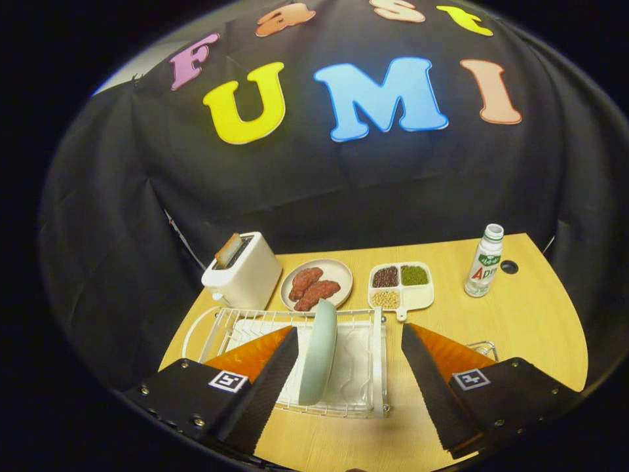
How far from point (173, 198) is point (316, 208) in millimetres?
643

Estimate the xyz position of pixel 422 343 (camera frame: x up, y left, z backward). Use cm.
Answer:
(-7.4, -6.1, -10.0)

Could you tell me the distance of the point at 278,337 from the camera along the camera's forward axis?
0.127 metres

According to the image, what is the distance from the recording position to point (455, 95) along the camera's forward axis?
0.375 metres

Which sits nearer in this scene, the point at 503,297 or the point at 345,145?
the point at 503,297

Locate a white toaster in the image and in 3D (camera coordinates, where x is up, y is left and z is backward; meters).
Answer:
(243, 270), at (-0.090, 0.171, -0.484)

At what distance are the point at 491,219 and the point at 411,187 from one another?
1.101 ft

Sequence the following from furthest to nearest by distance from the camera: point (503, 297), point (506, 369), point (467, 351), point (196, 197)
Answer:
point (196, 197), point (503, 297), point (467, 351), point (506, 369)

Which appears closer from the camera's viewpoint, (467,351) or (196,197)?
(467,351)

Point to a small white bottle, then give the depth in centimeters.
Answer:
(482, 261), 30.8 centimeters

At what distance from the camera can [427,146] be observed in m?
0.500

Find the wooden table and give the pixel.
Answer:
(531, 314)

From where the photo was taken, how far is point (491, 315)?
0.305 metres

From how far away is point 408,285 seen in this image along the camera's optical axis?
0.451 m

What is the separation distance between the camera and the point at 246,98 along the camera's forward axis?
510 millimetres

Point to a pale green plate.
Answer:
(319,350)

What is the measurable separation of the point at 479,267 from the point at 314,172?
0.529 metres

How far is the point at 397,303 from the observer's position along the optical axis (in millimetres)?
418

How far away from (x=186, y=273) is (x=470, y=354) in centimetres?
108.8

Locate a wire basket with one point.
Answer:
(484, 347)

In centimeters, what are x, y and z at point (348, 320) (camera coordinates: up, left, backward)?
(-20.5, -6.6, -42.0)

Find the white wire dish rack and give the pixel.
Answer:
(377, 357)

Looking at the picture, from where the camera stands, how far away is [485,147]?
17.15 inches
